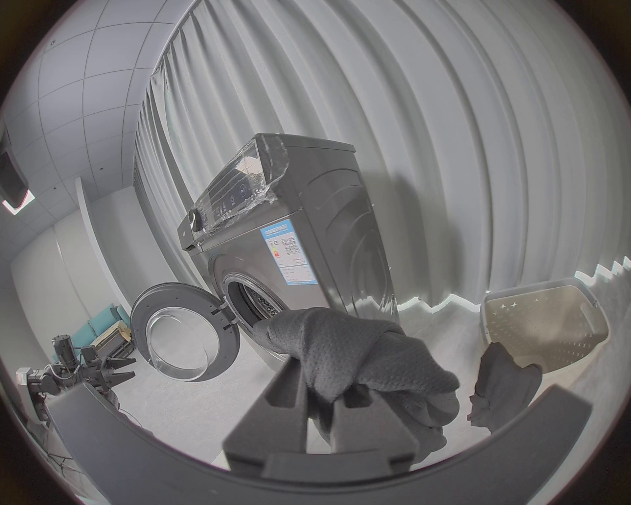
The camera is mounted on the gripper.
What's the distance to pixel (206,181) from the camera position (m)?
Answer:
Approximately 1.116 meters.
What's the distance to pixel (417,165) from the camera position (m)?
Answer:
Approximately 0.534 meters.
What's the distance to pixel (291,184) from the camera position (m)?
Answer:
Approximately 0.226 meters.
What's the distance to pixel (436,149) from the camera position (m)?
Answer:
Approximately 0.512 meters.
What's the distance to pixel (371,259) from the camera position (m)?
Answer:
Approximately 0.447 meters.
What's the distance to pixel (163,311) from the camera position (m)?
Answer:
Approximately 0.463 meters.
